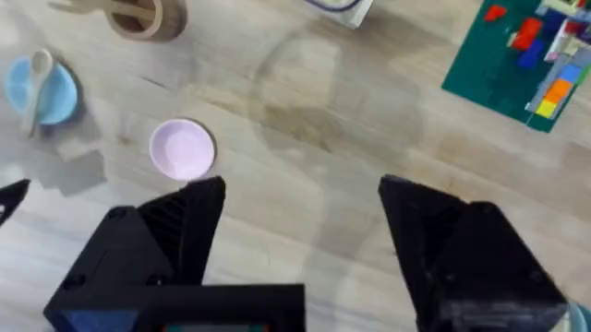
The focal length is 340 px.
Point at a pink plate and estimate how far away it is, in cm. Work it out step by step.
Location: (183, 147)
Opposite edges: (154, 130), (210, 167)
Size in the image = sqrt((210 - 154)^2 + (167 - 130)^2) = 67 px
Physical size ≈ 8.0 cm
Depth = focal length * physical size / size in the image = 340 * 8.0 / 67 = 40.6 cm
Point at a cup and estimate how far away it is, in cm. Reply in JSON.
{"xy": [148, 17], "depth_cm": 35.6}
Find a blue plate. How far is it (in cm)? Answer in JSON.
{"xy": [46, 90], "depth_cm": 39.8}
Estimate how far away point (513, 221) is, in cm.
47.9
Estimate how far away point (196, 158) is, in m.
0.429
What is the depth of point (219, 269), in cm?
48.4
